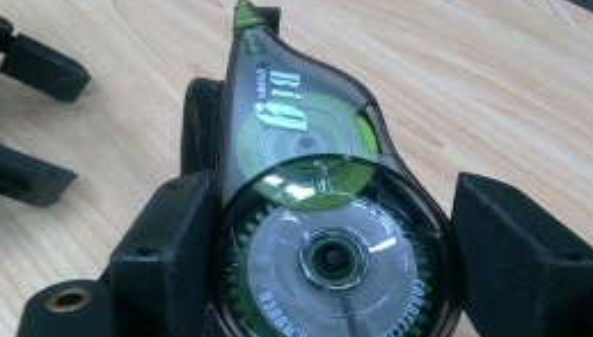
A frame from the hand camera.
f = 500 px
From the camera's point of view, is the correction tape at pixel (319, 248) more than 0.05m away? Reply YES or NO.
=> YES.
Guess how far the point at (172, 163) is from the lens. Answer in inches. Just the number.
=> 10.0
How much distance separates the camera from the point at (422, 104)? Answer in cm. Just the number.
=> 29.5
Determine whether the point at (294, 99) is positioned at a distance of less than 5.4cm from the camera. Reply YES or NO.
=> NO.
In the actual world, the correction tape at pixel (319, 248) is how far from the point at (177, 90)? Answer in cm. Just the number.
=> 22.1
